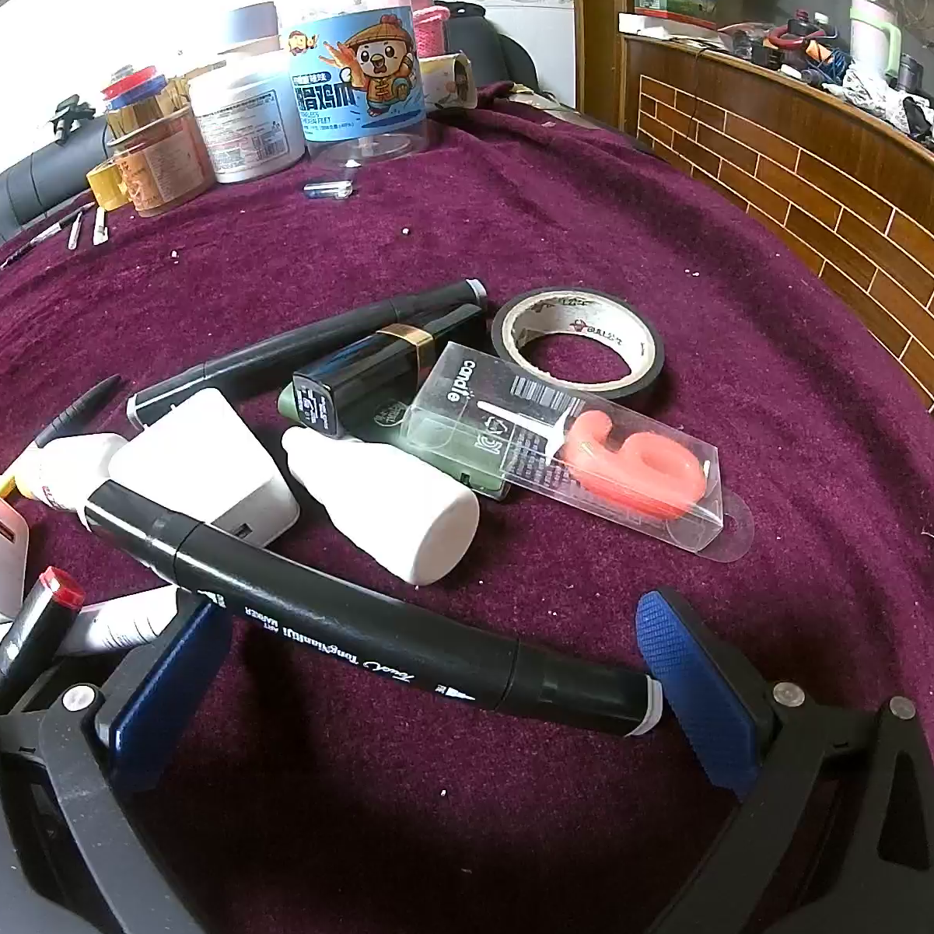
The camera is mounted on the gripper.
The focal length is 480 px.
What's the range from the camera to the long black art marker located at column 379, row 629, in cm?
9.0 cm.
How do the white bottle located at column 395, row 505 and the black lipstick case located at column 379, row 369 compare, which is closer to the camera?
The white bottle.
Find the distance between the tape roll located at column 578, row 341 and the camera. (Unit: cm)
17.3 cm.
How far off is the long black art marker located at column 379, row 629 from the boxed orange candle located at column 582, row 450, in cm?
6.9 cm.
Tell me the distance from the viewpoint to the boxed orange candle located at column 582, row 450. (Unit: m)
0.122 m.
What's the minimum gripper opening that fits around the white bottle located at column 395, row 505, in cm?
2.5 cm.
